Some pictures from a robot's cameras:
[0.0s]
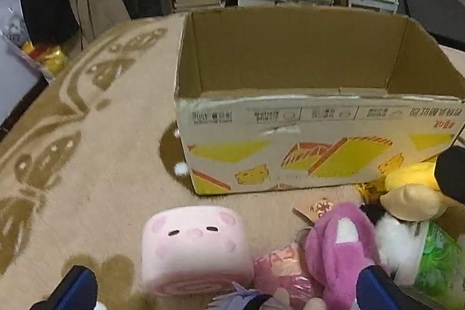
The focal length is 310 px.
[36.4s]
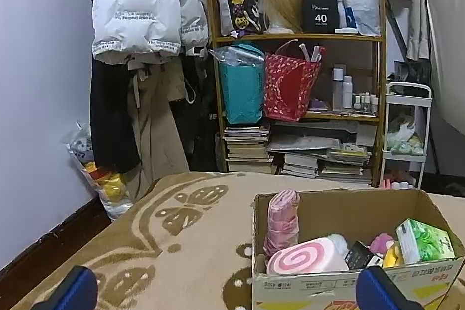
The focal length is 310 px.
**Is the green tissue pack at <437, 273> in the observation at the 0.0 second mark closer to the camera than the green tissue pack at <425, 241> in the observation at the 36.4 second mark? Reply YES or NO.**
YES

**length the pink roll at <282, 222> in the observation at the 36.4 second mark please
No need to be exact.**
~70 millimeters

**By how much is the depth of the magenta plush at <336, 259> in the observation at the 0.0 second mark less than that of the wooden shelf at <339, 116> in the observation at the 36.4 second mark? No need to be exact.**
992 millimeters

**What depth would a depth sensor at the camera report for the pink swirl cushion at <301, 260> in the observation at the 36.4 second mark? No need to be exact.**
~302 millimeters

